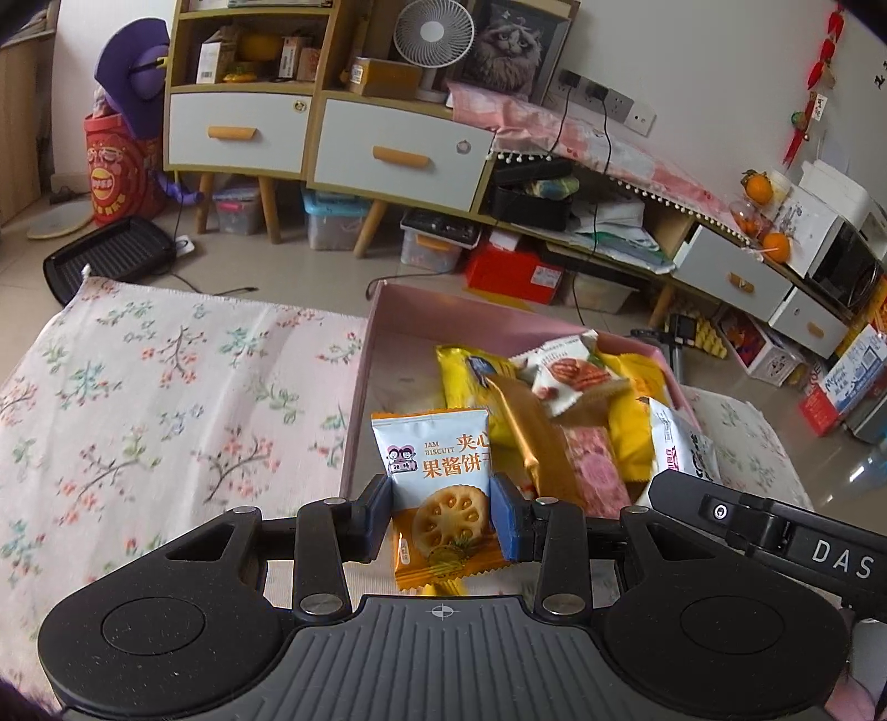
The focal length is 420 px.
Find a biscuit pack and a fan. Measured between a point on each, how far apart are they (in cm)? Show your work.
Biscuit pack: pixel (436, 456), depth ≈ 14.5 cm
Fan: pixel (432, 31), depth ≈ 66.4 cm
Offset across the image ≈ 79.9 cm
Depth offset = 66.4 − 14.5 = 51.9 cm
Straight-line distance = √(offset across the image² + depth offset²) = √(79.9² + 51.9²) = 95.3 cm
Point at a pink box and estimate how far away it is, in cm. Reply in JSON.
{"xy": [398, 371], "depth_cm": 29.0}
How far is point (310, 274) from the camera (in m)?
0.91
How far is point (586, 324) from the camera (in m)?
1.05
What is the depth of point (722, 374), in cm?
112.8
